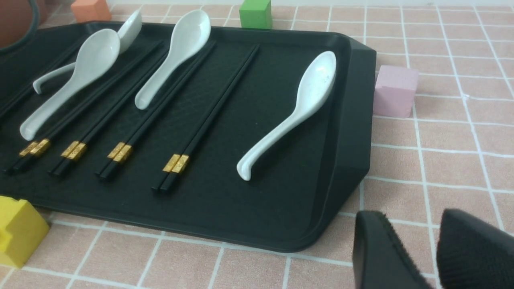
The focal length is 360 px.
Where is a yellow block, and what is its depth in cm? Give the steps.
Position in the image: (17, 231)
Edge pixels: (24, 200), (24, 263)
Size in pixels = 263 - 200 = 63 px
True size ≈ 5.0 cm
Distance from the camera = focal length · true size / size in pixels = 360 · 5.0 / 63 = 28.6 cm
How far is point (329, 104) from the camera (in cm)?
37.7
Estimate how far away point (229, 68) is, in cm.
45.0
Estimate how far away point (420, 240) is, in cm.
26.0
